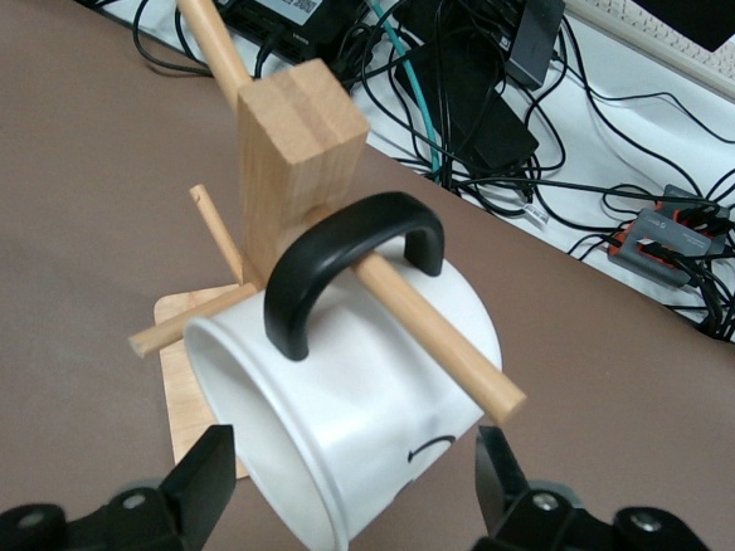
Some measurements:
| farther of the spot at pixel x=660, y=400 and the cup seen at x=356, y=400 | the spot at pixel x=660, y=400 |
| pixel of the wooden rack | x=287, y=155 |
